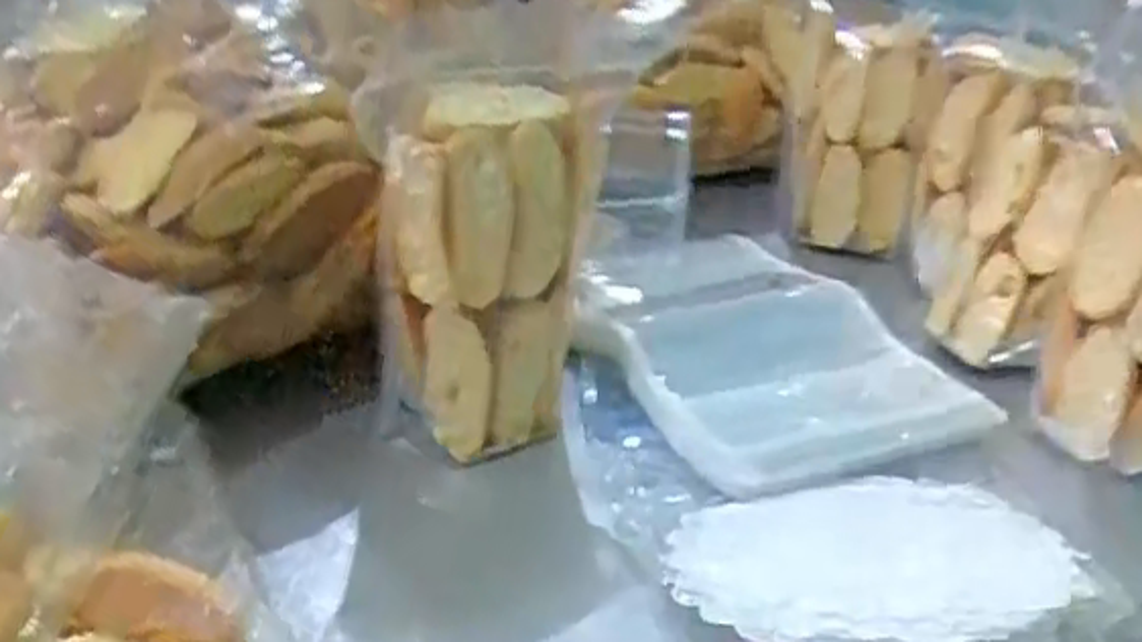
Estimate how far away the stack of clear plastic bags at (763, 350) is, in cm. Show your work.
Edge pixels: (583, 283), (1006, 419)
True span ≈ 30.7 cm
Apparent span = √((1006 - 583)² + (419 - 283)²) = 444 px
Focal length ≈ 1130 px
Depth = focal length × true span / apparent span = 1130 × 30.7 / 444 = 78.1 cm
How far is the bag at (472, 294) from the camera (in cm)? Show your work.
Edge pixels: (492, 81), (465, 462)
True span ≈ 21.9 cm
Apparent span = √((492 - 465)² + (462 - 81)²) = 382 px
Depth = focal length × true span / apparent span = 1130 × 21.9 / 382 = 64.8 cm
